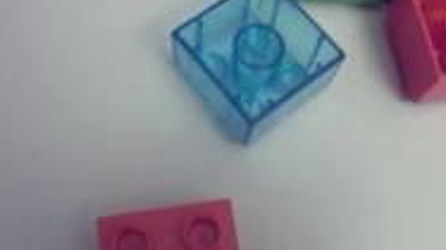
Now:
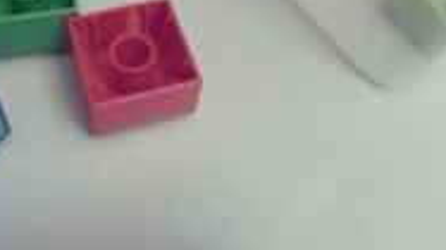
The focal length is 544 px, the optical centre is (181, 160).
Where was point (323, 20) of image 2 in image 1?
out of view
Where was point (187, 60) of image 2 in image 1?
out of view
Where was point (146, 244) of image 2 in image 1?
out of view
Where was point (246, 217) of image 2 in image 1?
out of view
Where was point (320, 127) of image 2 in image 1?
out of view
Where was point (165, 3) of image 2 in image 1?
out of view
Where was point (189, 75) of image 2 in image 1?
out of view
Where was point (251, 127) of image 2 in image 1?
out of view
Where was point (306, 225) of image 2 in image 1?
out of view
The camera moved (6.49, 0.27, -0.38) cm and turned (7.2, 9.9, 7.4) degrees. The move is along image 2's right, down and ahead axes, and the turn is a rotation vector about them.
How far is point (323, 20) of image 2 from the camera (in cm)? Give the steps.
Same point in image 1: out of view, so can't triangulate
Depth by eye ≈ 18.9 cm
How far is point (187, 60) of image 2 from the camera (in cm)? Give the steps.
Same point in image 1: out of view, so can't triangulate
Depth by eye ≈ 15.1 cm
